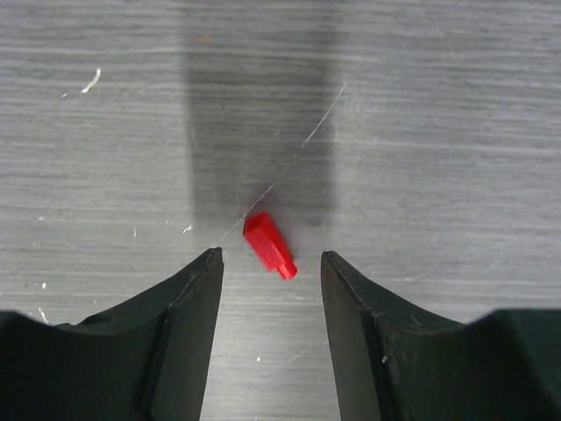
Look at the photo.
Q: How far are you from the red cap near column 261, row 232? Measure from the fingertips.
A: about 0.4 inches
